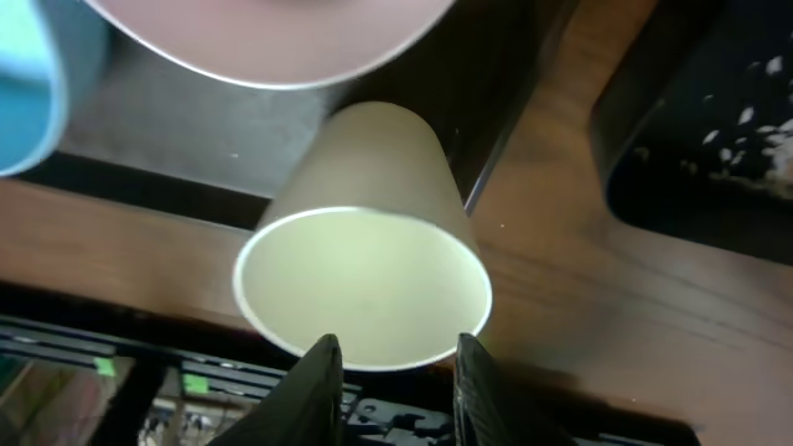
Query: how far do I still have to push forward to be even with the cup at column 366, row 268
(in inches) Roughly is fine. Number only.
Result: 3
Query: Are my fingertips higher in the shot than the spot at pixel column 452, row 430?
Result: yes
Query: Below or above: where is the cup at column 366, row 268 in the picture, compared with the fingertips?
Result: above
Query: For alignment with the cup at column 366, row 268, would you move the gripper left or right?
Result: left
